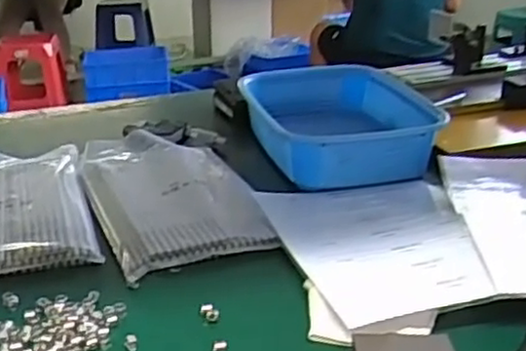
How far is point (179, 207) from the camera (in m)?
0.83
